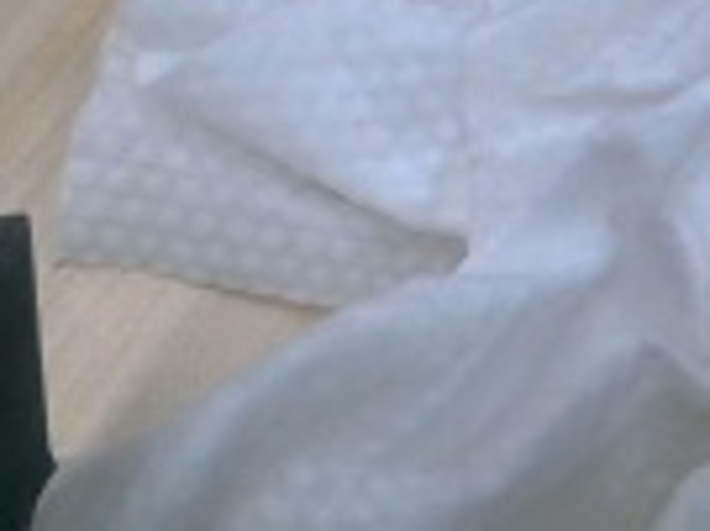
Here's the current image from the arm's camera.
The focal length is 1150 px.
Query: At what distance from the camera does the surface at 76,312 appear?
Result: About 5.2 inches
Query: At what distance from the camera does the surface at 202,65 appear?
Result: About 5.5 inches
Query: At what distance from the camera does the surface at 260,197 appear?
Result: About 5.5 inches
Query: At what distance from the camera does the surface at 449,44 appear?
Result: About 5.4 inches
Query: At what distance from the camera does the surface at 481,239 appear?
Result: About 4.6 inches
